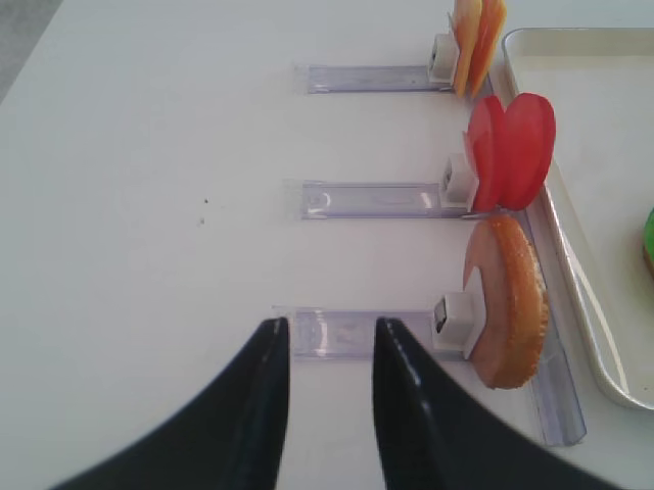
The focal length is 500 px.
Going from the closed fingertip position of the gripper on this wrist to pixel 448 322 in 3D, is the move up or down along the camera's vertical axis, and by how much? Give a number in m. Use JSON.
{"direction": "down", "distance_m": 0.030}

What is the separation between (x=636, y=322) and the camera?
0.333 meters

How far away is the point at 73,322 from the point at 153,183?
126 mm

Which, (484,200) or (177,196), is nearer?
(484,200)

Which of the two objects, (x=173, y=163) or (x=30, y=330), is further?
(x=173, y=163)

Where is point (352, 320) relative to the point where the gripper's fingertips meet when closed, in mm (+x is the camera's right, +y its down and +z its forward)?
(15, 38, 216)

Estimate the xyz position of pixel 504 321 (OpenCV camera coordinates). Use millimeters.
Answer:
(86, 48, 247)

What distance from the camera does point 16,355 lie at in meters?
0.329

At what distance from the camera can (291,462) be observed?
0.942 feet

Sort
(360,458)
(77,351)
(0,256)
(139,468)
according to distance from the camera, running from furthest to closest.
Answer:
(0,256) > (77,351) > (360,458) > (139,468)

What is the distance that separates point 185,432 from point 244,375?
0.018 m

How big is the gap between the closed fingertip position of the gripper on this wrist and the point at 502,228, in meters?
0.172

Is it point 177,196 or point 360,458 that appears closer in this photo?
point 360,458

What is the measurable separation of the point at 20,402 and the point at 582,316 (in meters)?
0.357

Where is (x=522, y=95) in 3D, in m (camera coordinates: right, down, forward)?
(0.138, -0.090, 0.356)

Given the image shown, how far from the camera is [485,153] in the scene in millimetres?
339

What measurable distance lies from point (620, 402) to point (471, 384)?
8.4 centimetres

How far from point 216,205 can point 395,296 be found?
15.9 cm

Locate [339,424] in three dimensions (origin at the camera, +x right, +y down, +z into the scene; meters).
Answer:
(0.007, 0.120, 0.299)

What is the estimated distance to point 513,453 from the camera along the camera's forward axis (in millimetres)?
66

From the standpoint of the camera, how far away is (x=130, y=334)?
33.6 cm

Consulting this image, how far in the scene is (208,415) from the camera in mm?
76

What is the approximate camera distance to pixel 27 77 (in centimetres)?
49.9

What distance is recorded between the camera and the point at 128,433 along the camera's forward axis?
299mm

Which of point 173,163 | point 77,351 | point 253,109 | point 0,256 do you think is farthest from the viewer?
point 253,109

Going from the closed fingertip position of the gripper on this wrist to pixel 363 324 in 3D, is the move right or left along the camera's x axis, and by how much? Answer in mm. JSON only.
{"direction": "right", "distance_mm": 23}

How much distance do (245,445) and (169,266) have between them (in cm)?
31.6
